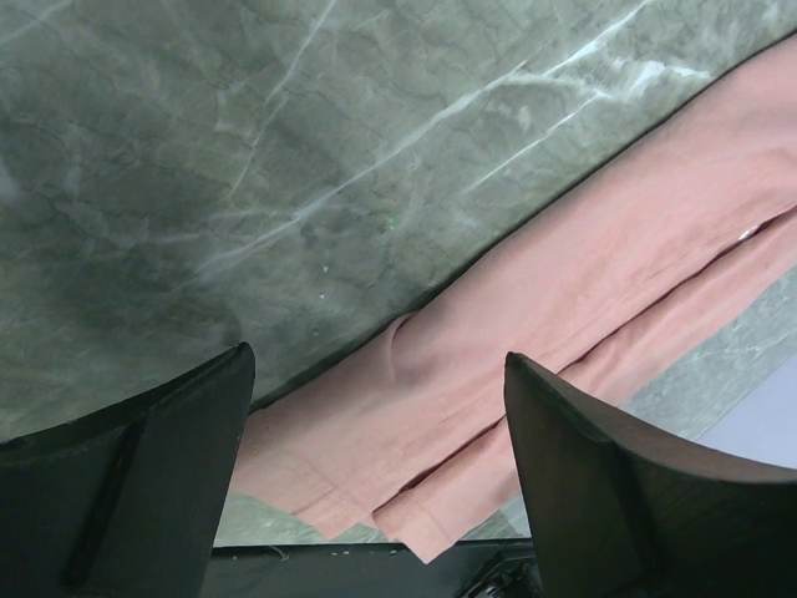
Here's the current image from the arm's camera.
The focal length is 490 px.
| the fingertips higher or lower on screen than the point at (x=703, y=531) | higher |
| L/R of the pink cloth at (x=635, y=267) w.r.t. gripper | right |
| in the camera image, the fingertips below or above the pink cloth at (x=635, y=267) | below |
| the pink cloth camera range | 25 cm |
